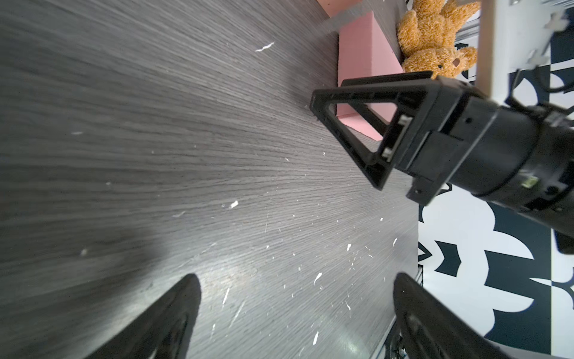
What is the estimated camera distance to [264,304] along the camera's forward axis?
0.161 m

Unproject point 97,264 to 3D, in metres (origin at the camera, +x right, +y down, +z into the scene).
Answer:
(-0.087, 0.038, 0.088)

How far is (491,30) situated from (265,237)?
0.184m

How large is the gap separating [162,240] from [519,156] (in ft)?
0.674

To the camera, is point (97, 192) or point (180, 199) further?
point (180, 199)

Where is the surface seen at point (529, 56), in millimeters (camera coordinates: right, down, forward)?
(135, -62, 115)

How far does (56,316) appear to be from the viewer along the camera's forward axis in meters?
0.080

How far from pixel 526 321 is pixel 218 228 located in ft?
2.868

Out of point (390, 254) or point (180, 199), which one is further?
point (390, 254)

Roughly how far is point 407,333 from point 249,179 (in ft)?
0.386

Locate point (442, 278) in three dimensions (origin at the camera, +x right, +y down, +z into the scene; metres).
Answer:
(0.493, 0.337, 0.670)

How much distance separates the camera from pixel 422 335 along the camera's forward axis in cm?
7.3

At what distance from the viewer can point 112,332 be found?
0.302ft

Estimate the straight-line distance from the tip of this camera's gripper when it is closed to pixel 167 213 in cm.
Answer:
7.5

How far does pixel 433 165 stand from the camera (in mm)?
118

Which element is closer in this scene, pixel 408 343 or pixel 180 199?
pixel 408 343

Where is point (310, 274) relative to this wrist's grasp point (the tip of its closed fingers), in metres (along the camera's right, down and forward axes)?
(0.017, 0.049, 0.113)

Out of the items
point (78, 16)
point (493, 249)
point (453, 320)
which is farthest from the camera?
point (493, 249)

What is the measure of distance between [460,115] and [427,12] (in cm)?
51.4

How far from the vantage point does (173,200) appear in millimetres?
111

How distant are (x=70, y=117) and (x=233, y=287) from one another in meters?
0.122

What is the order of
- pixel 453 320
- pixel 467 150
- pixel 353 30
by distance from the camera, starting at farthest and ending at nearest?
pixel 353 30 → pixel 467 150 → pixel 453 320

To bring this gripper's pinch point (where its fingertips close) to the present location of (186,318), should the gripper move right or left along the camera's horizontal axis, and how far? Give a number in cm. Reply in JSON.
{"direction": "left", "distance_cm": 4.7}

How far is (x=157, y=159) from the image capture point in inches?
4.12

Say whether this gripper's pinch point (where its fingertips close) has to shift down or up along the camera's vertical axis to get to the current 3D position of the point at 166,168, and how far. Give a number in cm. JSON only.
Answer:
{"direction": "up", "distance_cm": 5.2}

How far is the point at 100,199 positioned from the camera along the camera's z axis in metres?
0.088

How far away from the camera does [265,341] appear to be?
162 millimetres
